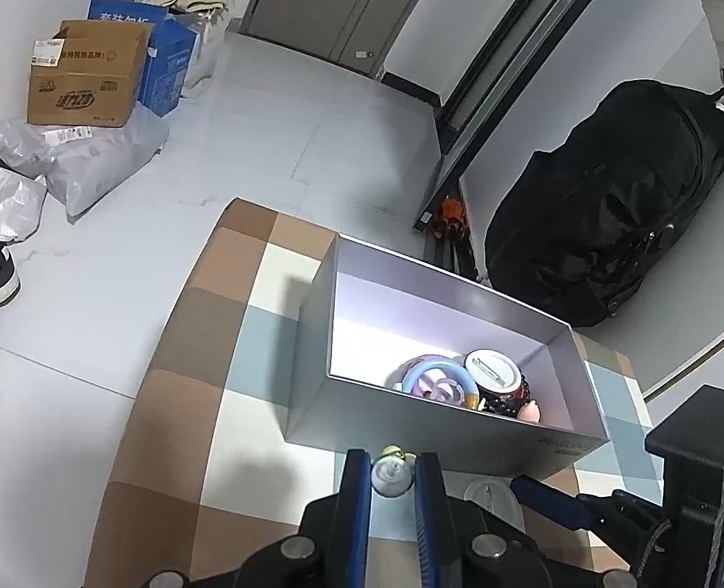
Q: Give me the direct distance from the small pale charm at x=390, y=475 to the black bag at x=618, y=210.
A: 20.0 inches
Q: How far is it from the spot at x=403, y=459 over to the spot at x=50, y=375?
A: 26.6 inches
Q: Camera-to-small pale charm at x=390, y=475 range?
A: 4.6 inches
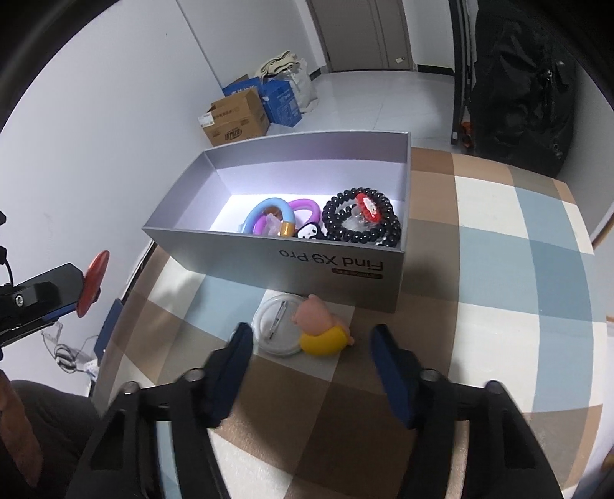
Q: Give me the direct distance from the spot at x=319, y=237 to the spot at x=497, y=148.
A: 15.2 inches
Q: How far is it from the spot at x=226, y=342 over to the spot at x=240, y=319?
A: 0.8 inches
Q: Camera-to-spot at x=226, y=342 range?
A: 5.9 inches
